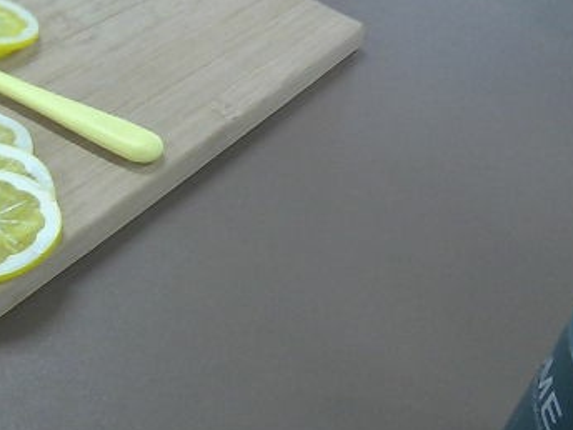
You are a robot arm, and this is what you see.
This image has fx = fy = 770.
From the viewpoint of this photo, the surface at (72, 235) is 34 cm away.
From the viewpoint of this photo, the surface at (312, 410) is 31 cm away.
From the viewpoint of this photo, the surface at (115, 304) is 33 cm away.
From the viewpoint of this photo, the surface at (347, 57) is 52 cm away.
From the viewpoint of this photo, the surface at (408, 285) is 37 cm away.
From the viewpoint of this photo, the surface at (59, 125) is 39 cm away.
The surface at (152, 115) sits 41 cm from the camera.
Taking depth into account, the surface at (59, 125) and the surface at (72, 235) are 8 cm apart.
